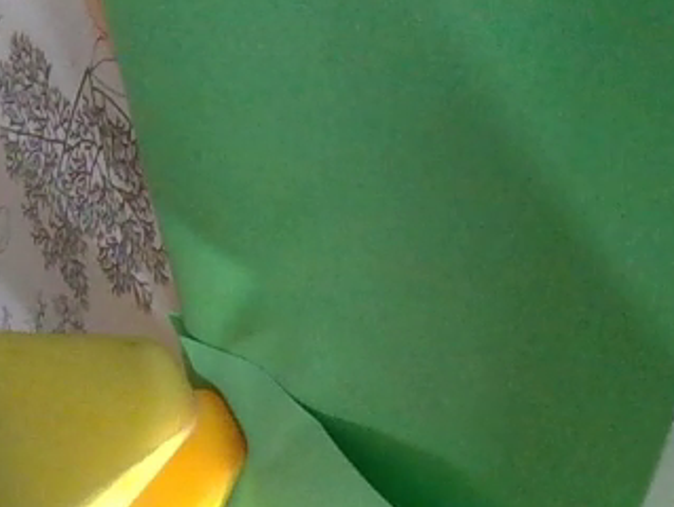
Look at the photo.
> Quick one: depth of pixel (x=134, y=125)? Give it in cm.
The depth is 15 cm.
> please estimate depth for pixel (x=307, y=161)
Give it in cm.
Around 12 cm.
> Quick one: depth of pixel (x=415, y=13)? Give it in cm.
Looks like 10 cm.
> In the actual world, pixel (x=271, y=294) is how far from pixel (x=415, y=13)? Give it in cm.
I'd say 5 cm.
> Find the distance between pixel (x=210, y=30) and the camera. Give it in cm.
It's roughly 13 cm from the lens.
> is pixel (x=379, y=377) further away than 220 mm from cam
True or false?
False.
